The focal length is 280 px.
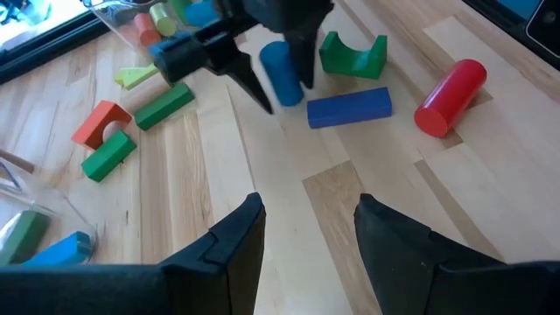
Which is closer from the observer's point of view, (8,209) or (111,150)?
(111,150)

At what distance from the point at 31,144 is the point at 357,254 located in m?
0.473

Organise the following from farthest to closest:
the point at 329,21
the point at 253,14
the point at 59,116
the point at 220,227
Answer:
the point at 59,116 → the point at 329,21 → the point at 253,14 → the point at 220,227

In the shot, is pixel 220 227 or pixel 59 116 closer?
pixel 220 227

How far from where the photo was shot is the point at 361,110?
25.3 cm

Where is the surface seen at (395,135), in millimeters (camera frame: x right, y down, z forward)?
(98, -22, 246)

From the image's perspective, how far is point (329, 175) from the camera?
24.6 centimetres

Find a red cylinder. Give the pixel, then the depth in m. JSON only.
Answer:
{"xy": [451, 85], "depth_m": 0.222}

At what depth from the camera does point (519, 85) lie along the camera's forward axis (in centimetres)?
23.4

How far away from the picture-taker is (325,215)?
0.229 meters

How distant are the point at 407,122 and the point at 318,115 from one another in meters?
0.079

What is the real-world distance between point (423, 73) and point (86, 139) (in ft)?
1.220

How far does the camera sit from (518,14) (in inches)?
10.50

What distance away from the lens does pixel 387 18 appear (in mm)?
320

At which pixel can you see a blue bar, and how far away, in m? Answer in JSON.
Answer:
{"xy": [347, 106], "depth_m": 0.258}

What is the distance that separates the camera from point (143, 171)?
0.314 m

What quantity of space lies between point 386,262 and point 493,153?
0.627ft

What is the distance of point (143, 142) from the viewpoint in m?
0.338

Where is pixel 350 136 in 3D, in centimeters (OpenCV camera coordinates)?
(6.2, -2.2, 25.8)

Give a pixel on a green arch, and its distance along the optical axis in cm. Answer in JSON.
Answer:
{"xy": [352, 53], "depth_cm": 29.3}
